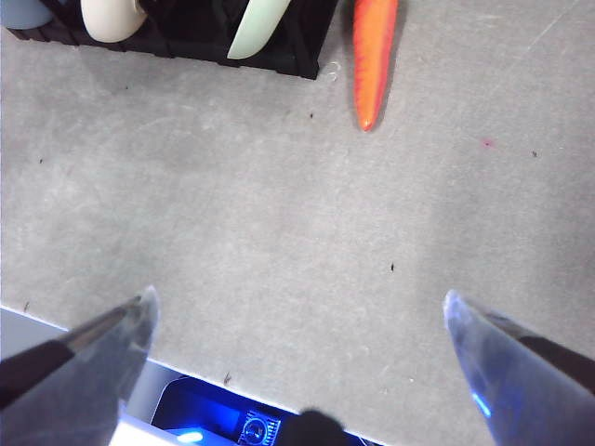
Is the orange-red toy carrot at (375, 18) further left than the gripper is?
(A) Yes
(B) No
(B)

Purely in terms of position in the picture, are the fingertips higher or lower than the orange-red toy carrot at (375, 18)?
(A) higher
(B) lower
(B)

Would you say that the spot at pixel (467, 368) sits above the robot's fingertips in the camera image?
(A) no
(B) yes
(A)

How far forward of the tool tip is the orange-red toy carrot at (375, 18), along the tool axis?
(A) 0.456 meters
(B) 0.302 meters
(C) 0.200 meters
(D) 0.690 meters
(B)

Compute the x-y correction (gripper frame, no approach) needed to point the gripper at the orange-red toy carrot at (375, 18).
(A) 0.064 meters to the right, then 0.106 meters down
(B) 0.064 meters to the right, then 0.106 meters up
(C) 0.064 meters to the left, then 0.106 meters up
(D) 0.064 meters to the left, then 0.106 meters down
(B)

